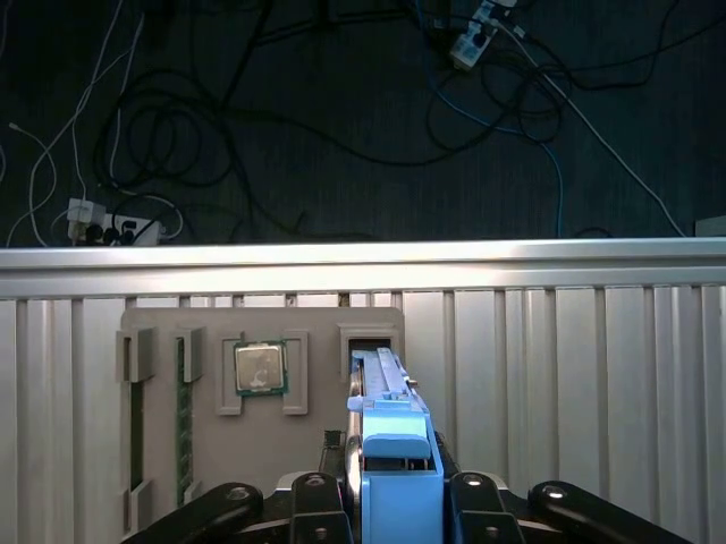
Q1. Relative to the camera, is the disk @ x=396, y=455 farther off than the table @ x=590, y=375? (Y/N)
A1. N

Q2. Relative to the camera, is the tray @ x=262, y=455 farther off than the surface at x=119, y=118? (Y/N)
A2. N

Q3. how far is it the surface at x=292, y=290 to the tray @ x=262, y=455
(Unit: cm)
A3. 12.1 centimeters

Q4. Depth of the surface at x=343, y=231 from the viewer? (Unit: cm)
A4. 114.6 centimeters

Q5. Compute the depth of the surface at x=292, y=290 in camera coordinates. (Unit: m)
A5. 0.339 meters

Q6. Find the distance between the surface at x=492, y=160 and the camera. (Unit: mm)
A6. 1167 millimeters

